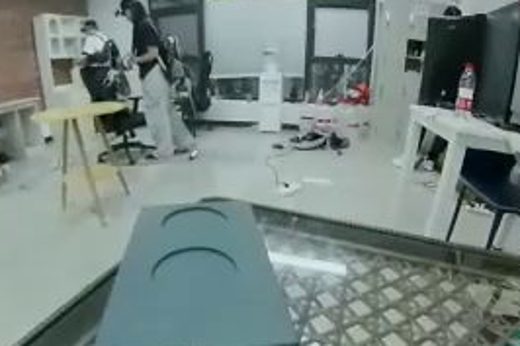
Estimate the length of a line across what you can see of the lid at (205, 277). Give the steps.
Physical size ≈ 14.9 cm
Endpoints: (114, 283), (276, 274)
Size in the image = sqrt((276 - 114)^2 + (283 - 274)^2) = 162 px
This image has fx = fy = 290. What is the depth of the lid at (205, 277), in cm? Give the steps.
Distance from the camera = focal length * physical size / size in the image = 290 * 14.9 / 162 = 26.7 cm
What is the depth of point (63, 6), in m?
3.812
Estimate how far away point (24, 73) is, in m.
3.521
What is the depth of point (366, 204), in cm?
201.5
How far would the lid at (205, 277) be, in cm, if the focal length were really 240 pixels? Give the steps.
Distance from the camera = focal length * physical size / size in the image = 240 * 14.9 / 162 = 22.1 cm
